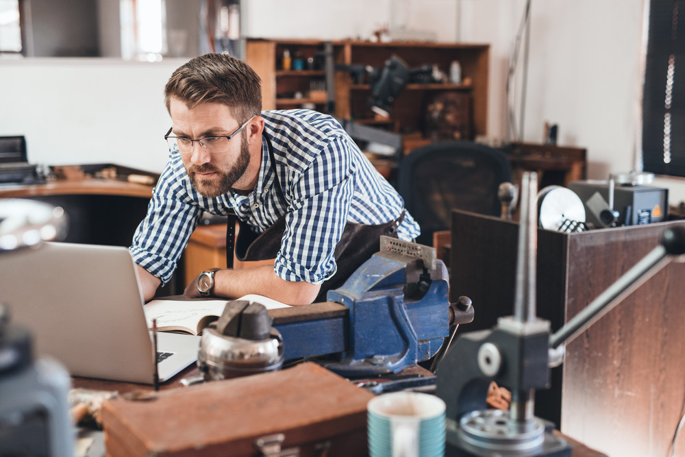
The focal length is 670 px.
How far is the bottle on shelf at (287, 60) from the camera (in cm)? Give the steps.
Edge pixels: (287, 48), (286, 70)
True span ≈ 14.6 cm
Apparent span = √((287 - 286)² + (70 - 48)²) = 22 px
Depth = focal length · true span / apparent span = 670 · 14.6 / 22 = 444.6 cm
